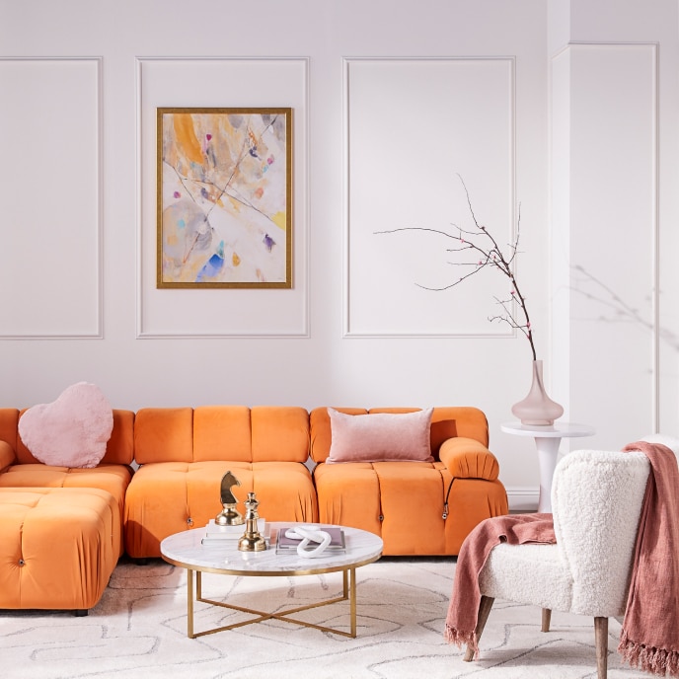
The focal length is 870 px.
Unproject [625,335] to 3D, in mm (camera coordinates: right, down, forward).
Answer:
(1729, -27, 5254)

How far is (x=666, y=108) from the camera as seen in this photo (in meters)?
5.30

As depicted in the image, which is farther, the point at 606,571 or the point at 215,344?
the point at 215,344

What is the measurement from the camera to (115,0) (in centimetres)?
548

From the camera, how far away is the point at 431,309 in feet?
18.2

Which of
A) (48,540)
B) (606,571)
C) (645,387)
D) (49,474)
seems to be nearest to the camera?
(606,571)

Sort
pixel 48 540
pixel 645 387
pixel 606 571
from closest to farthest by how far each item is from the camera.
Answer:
pixel 606 571 < pixel 48 540 < pixel 645 387

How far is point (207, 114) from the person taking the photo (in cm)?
548

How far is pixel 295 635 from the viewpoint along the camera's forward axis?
3229 millimetres

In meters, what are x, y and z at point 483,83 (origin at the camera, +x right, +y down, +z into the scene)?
(0.92, -1.64, 5.56)

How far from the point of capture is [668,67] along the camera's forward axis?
208 inches

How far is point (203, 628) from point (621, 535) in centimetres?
159

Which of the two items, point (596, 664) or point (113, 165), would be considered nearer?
point (596, 664)

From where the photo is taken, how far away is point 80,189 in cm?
547

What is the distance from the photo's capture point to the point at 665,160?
17.4 feet

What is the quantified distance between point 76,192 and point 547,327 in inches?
123

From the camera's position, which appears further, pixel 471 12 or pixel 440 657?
pixel 471 12

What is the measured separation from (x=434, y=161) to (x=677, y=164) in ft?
4.85

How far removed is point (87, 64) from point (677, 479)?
14.3ft

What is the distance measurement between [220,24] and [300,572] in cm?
379

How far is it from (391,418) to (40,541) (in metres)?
2.04

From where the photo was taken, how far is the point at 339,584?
3873 millimetres

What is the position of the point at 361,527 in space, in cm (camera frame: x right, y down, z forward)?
(11, 93, 429)
